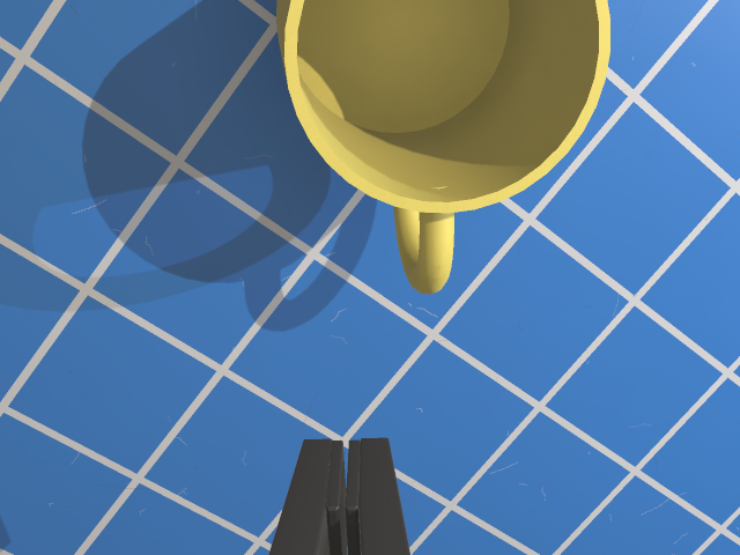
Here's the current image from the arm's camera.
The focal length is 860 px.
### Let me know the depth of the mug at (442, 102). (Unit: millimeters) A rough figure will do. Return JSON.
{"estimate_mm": 299}

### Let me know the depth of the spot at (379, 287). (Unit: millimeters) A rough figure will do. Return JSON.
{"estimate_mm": 326}

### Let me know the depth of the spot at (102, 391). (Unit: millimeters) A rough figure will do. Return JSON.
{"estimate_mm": 328}

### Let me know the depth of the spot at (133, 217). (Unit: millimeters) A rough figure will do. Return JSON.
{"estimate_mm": 305}

